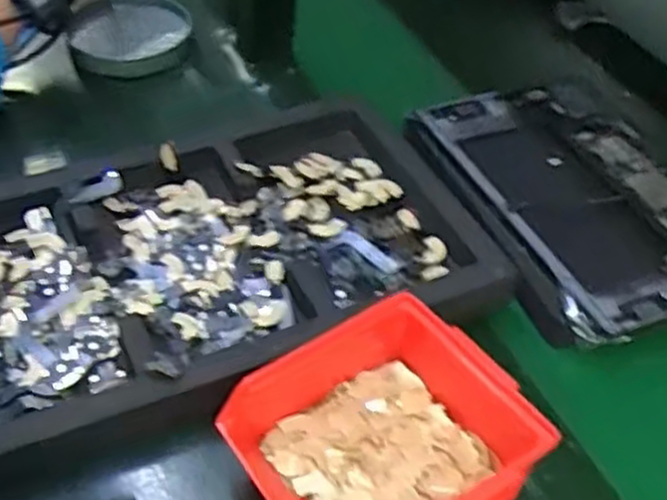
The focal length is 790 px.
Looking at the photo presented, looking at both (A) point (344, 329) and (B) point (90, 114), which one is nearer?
(A) point (344, 329)

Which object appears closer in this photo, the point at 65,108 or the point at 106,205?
the point at 106,205

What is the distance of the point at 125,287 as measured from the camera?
0.508 m

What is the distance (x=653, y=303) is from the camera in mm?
527

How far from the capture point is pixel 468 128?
2.152 ft

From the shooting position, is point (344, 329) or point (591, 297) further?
point (591, 297)

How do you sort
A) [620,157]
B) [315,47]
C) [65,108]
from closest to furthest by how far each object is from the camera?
[620,157] < [65,108] < [315,47]

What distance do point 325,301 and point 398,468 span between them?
0.439 ft

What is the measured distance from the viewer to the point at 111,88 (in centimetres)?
72.0

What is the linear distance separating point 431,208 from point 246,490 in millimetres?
248

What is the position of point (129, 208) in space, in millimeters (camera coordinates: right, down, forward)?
(-150, -30, 569)

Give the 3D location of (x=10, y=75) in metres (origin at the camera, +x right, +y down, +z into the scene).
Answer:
(-0.287, -0.154, 0.698)

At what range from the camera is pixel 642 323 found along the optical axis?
0.516 metres

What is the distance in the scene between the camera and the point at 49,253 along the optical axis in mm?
521

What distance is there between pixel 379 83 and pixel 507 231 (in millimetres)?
631

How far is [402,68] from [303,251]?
2.263ft

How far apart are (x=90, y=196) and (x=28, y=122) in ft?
0.666

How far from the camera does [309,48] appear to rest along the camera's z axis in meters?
1.132

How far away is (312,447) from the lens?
43.3cm

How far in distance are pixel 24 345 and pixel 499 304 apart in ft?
0.984

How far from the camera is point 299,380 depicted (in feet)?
1.419

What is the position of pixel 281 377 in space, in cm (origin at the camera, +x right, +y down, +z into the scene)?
(-2.8, 7.0, 42.0)

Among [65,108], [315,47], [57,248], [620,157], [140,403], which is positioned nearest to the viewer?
[140,403]
